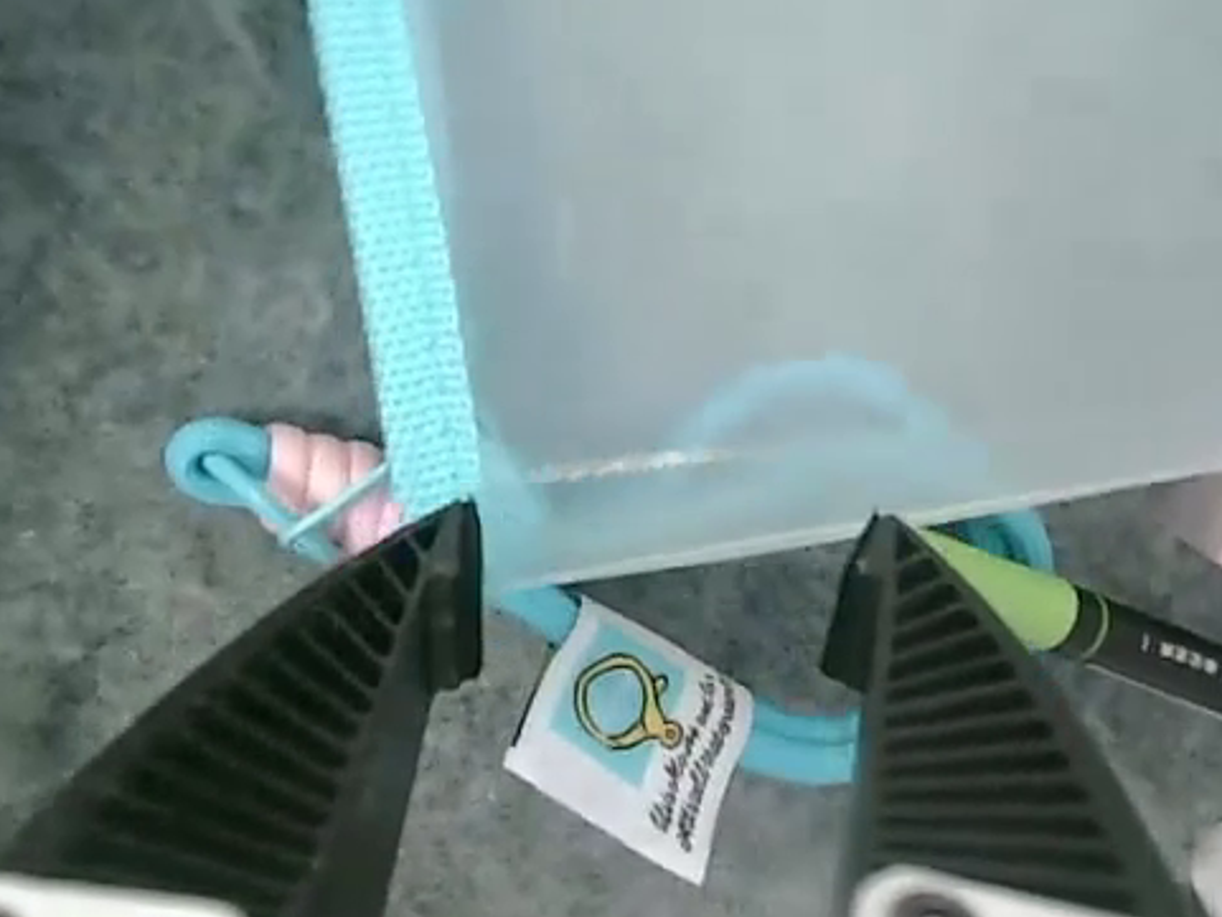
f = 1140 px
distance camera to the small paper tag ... 17.0cm
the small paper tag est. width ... 3.3cm
